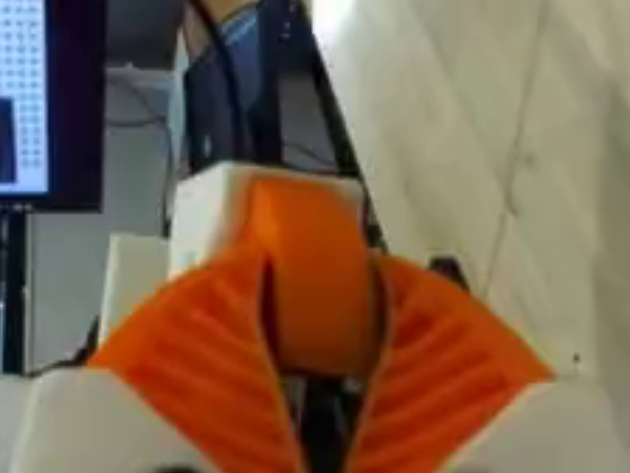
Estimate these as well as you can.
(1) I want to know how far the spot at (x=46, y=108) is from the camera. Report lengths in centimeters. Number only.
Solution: 203.3
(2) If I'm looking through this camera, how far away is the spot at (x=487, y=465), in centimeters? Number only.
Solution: 14.6
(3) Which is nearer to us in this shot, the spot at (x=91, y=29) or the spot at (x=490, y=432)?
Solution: spot at (x=490, y=432)
